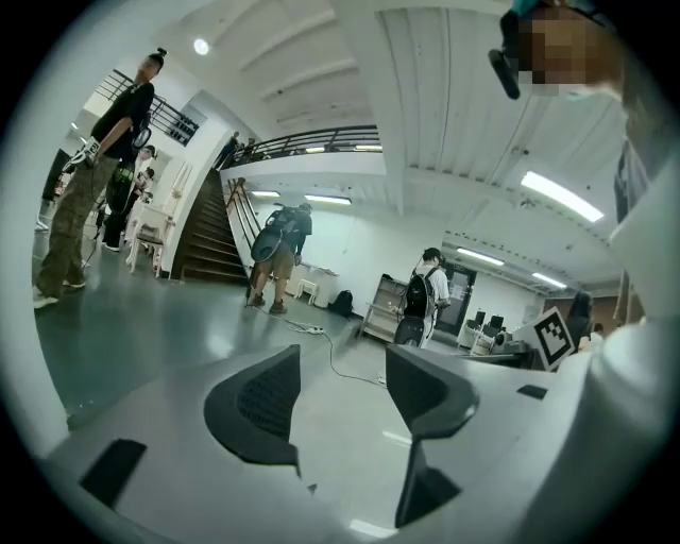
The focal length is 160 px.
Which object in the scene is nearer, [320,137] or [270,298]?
[270,298]

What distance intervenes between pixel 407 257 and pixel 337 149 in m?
2.694

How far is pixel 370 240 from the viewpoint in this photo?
11.351 feet

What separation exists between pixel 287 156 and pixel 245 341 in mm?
3680

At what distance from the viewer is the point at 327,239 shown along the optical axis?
12.578ft

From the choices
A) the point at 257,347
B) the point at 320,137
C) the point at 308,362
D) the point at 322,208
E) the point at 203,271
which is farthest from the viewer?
the point at 322,208

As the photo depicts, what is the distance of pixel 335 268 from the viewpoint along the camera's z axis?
361.8 centimetres

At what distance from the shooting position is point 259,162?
3404mm

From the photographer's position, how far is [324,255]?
377.5 cm

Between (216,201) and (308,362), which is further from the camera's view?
(216,201)

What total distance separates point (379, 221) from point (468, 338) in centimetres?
487.8

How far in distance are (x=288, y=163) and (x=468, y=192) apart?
3.382 meters

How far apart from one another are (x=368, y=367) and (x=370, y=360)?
218mm

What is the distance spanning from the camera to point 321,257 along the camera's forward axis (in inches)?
149.43

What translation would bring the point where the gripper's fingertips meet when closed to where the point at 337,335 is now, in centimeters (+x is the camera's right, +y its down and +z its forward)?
(-7.6, 78.7, 187.9)

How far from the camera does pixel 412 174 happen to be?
6.675 ft

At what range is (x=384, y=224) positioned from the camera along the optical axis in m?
3.409

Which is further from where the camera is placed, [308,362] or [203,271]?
[203,271]

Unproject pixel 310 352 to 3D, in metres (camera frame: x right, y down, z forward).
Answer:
(-0.289, 0.745, 1.350)

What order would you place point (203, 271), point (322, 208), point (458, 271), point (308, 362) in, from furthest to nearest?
1. point (458, 271)
2. point (322, 208)
3. point (203, 271)
4. point (308, 362)

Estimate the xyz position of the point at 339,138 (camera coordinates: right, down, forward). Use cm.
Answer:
(-6.7, -284.0, 287.5)

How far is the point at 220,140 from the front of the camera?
1.393 m

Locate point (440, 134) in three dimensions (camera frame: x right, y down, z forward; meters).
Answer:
(1.110, -1.549, 1.321)

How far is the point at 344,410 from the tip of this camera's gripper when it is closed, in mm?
1471

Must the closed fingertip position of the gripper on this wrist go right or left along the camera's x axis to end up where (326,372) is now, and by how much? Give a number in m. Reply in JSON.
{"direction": "left", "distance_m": 0.180}

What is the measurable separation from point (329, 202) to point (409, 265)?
8.322ft

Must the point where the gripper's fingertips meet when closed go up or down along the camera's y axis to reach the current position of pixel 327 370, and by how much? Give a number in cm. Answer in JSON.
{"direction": "down", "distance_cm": 105.6}
